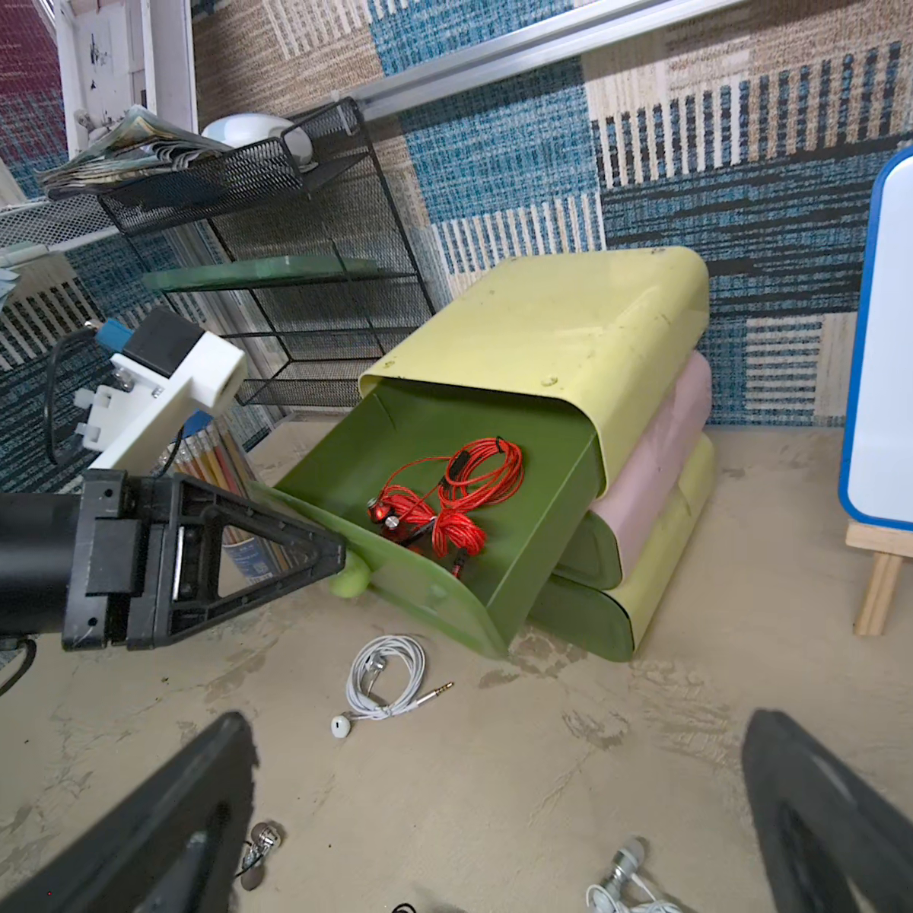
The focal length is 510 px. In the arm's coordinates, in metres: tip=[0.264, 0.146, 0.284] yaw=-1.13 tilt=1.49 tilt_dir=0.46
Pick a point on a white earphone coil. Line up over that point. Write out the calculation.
White earphone coil: at (383, 685)
Going straight down, the gripper lands: below the picture
Gap right in the picture: about -0.172 m
Gap up in the picture: about 0.227 m
Picture right, in the arm's axes = (cos(yaw), sin(yaw)) = (cos(-1.13), sin(-1.13)) = (0.427, -0.904)
Picture up, in the arm's axes = (-sin(yaw), cos(yaw)) = (0.904, 0.427)
Move = gap right * picture right + gap up * picture up = -0.172 * (0.427, -0.904) + 0.227 * (0.904, 0.427) = (0.132, 0.252) m
New position = tip + move = (0.264, 0.146) + (0.132, 0.252) = (0.396, 0.398) m
Distance to move = sqrt(0.132^2 + 0.252^2) = 0.284 m
Lined up before the move (within 0.02 m)? 0.284 >= 0.02, so no
